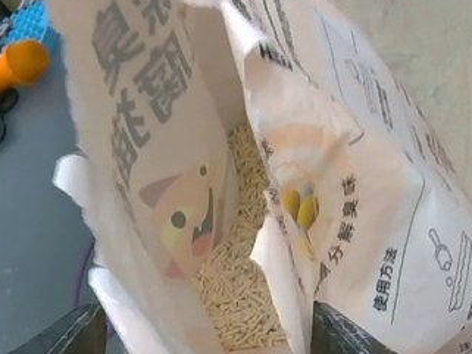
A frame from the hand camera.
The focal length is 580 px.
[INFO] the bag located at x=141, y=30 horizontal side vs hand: left
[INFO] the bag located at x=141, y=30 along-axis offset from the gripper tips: 0.070 m
